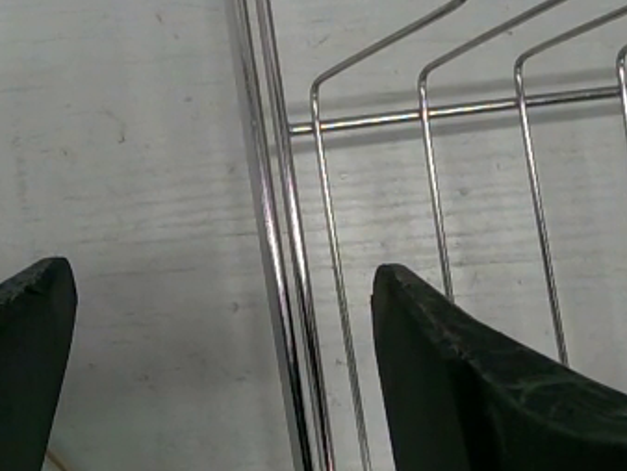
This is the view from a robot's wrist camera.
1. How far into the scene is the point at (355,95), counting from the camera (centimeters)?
23.4 centimeters
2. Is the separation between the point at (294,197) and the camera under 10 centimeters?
no
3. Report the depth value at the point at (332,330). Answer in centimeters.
22.8 centimeters
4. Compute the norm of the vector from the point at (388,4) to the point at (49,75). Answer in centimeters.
11.2 centimeters
